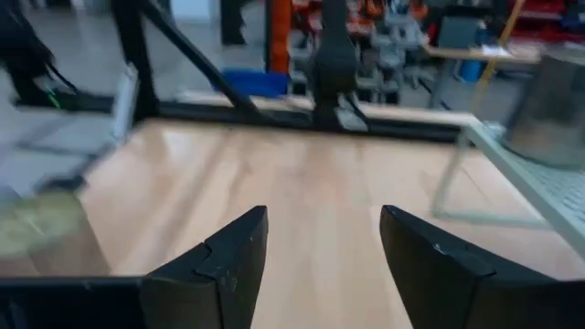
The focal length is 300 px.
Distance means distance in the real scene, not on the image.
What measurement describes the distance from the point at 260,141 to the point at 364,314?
1.177ft

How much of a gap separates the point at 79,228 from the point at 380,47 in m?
2.097

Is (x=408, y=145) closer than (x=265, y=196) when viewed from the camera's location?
No

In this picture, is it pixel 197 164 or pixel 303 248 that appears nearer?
pixel 303 248

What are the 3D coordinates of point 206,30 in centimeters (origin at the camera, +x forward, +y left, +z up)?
(436.4, 130.1, 202.3)

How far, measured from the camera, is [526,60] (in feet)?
6.087

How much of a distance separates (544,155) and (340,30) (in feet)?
1.187

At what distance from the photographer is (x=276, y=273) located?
310 mm

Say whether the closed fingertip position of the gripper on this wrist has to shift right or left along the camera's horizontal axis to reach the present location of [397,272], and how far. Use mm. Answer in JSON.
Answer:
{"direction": "right", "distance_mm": 22}

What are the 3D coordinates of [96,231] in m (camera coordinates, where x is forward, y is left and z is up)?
(0.342, 0.230, -0.075)

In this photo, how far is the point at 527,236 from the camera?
0.383 m

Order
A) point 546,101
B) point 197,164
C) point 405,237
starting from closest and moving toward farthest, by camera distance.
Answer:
point 405,237 < point 546,101 < point 197,164

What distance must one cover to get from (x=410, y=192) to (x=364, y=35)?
1819 mm

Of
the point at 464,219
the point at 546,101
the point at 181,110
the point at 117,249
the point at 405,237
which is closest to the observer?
the point at 405,237

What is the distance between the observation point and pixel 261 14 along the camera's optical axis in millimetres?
2461

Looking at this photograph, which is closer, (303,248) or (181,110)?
(303,248)

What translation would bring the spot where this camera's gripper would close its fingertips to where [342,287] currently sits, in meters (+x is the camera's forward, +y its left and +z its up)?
(0.192, -0.039, -0.104)

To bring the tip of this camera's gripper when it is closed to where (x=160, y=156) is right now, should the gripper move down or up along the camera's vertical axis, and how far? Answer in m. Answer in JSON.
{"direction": "up", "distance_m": 0.036}

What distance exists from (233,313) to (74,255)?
245 mm

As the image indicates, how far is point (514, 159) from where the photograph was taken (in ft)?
0.898

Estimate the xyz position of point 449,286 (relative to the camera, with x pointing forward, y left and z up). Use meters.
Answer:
(0.067, -0.035, -0.027)

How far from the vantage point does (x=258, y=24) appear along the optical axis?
251.6 centimetres

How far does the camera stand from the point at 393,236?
0.095 meters

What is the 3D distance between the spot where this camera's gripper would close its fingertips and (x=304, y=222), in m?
0.275

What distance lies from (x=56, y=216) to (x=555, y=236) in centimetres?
56.6

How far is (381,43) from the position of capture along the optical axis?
77.39 inches

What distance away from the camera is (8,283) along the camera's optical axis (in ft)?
0.115
